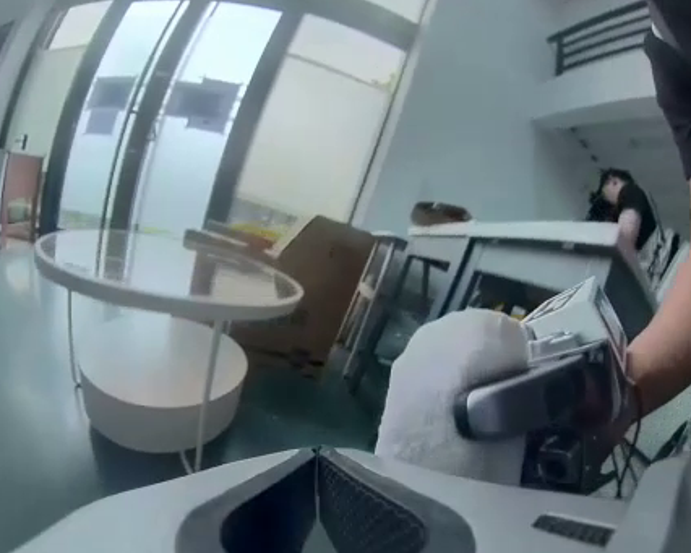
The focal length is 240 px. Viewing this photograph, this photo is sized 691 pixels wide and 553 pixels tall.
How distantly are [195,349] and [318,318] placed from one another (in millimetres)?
535

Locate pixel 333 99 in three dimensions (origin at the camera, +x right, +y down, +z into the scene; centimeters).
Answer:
(-5.7, -140.7, 181.2)

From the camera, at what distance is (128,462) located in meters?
0.318

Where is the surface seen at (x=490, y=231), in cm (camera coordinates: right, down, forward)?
(35.5, -12.0, 58.3)

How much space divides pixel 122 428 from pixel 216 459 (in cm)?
24.7

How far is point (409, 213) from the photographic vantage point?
1.813m

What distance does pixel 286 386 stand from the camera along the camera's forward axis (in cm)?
91.7

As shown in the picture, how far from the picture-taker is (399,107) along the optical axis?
170.8 centimetres

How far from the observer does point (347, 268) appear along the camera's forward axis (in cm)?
102.9

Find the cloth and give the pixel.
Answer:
[450, 385]

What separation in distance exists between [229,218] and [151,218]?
64.0 cm

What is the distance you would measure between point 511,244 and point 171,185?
82.61 inches

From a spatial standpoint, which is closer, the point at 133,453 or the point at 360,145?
the point at 133,453

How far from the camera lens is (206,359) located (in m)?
0.574

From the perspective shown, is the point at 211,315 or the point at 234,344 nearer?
the point at 211,315

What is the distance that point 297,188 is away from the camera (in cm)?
186.2

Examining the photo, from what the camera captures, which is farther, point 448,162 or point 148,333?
point 448,162

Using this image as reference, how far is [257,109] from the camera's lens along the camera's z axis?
1678 mm
